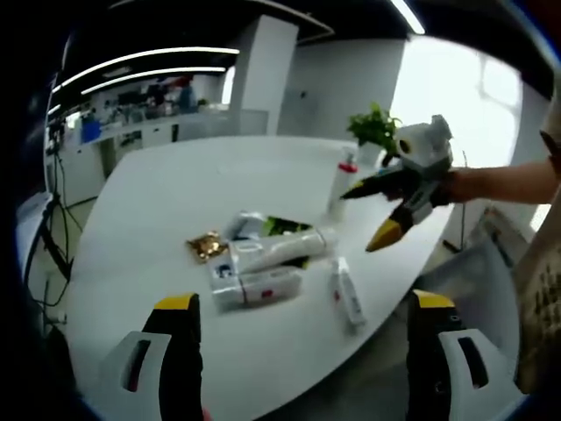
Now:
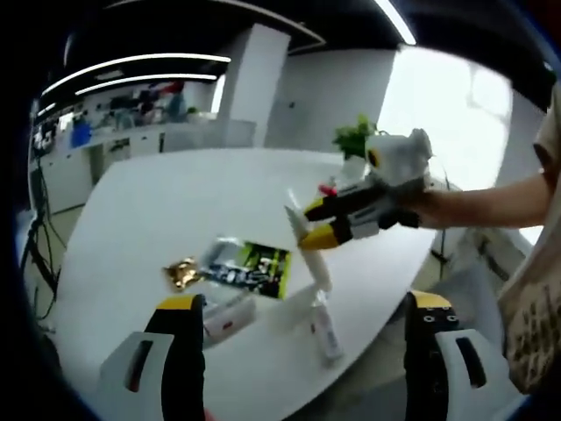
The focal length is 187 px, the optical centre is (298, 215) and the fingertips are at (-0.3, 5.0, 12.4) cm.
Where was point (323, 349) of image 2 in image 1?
[346, 314]
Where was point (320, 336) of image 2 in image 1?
[344, 301]
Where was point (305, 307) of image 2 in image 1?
[328, 275]
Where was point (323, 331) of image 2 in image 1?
[346, 297]
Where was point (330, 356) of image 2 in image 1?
[353, 321]
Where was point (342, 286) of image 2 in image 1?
[362, 257]
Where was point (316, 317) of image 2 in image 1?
[339, 284]
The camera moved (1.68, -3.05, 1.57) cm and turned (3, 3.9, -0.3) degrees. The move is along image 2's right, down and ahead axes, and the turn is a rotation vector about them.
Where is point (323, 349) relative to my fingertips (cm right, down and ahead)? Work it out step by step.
Match in image 1: (346, 314)
Lens distortion: too large to triangulate
Estimated depth ~ 20.8 cm
Right of the camera ~ 3.4 cm
Down from the camera ~ 18.5 cm
From the fingertips = (right, down, depth) - fingertips = (3.4, 18.5, 20.8) - (-0.3, 5.0, 12.4) = (3.7, 13.5, 8.4) cm
Between the fingers? no
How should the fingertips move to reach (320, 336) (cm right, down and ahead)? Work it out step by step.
Match in image 1: (344, 301)
Lens distortion: too large to triangulate
Estimated depth ~ 20.6 cm
Right of the camera ~ 2.9 cm
Down from the camera ~ 15.7 cm
From the fingertips = (right, down, depth) - fingertips = (2.9, 15.7, 20.6) - (-0.3, 5.0, 12.4) = (3.2, 10.7, 8.2) cm
Between the fingers? no
